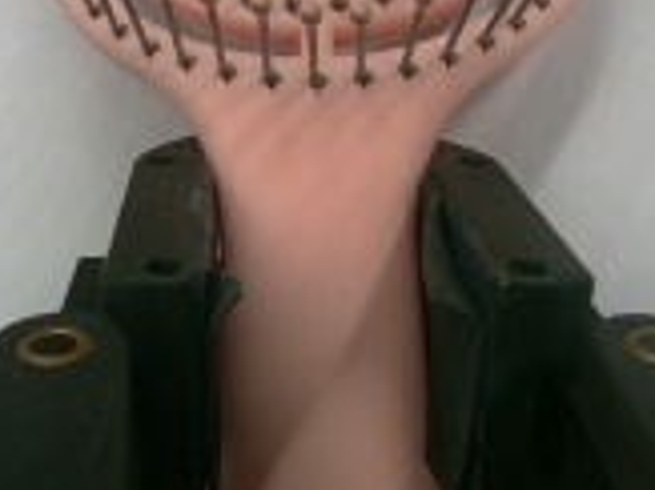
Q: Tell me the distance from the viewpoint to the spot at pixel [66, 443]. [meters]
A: Depth: 0.062 m.
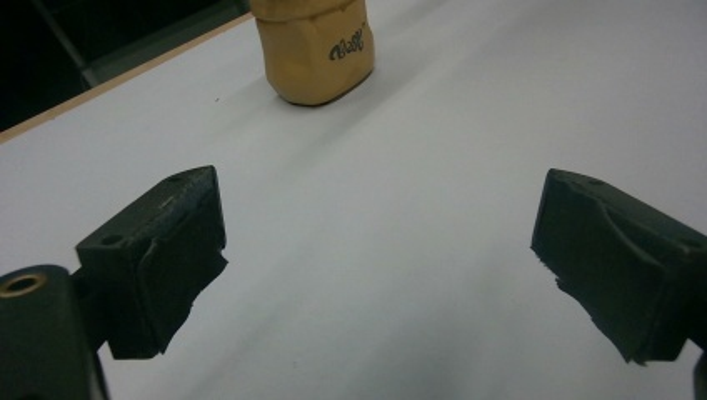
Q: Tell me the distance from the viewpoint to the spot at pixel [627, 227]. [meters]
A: Depth: 0.070 m.
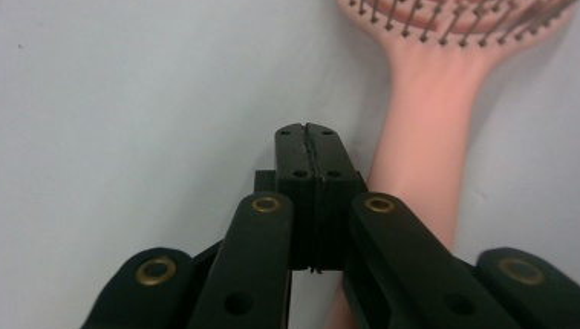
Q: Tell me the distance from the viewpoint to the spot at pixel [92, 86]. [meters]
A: Depth: 0.128 m.
